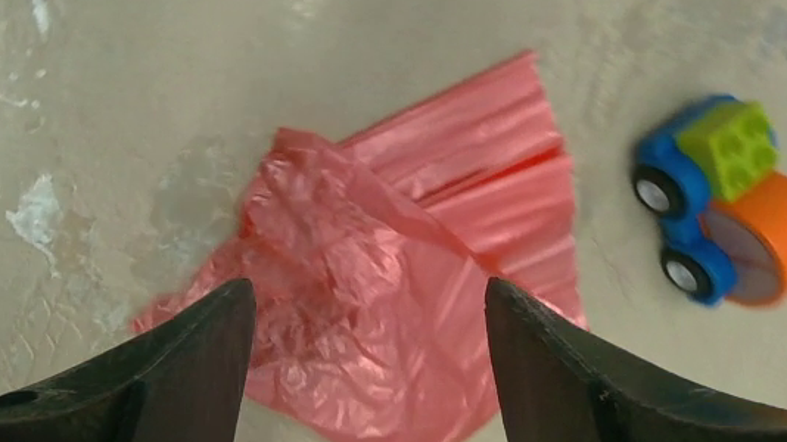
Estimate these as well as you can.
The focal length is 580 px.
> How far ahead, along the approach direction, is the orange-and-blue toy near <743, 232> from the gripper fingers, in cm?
7.5 cm along the approach axis.
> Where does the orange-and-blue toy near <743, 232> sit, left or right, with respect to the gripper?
right
